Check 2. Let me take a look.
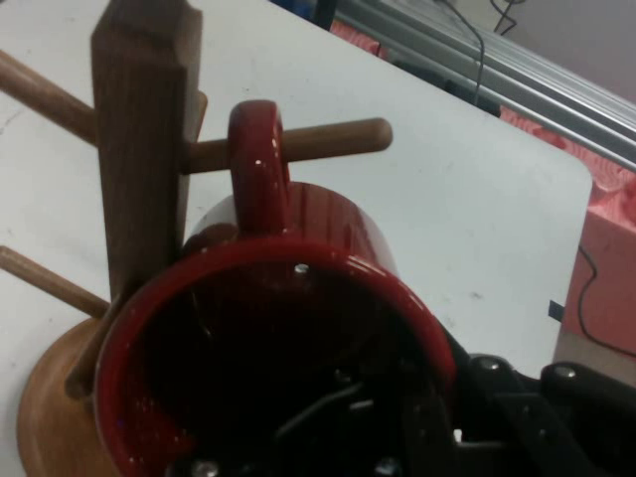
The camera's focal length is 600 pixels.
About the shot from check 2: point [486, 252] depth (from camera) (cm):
55.6
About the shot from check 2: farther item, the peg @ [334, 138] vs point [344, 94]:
point [344, 94]
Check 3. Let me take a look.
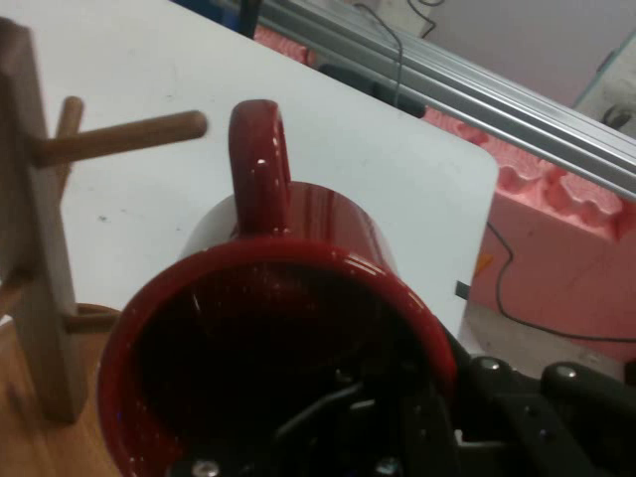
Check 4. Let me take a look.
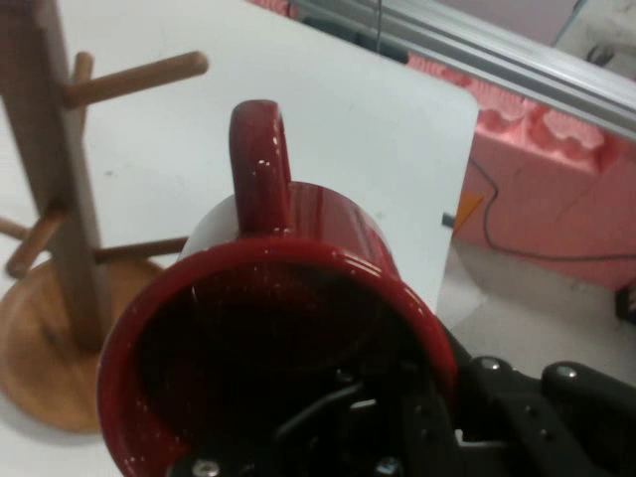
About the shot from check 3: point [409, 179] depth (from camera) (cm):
65.1
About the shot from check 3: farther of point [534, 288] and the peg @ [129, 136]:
point [534, 288]
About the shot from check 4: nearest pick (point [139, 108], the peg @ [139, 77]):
peg @ [139, 77]
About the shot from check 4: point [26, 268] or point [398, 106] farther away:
point [398, 106]
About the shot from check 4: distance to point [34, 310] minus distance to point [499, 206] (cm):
-78.3
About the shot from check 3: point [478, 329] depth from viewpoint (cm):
129.1
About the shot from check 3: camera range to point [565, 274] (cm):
117.1
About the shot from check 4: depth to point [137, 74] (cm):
22.5
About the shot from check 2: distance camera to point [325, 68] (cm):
64.8
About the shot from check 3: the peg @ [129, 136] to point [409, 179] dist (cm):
49.3
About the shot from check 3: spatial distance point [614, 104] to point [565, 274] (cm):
116.2
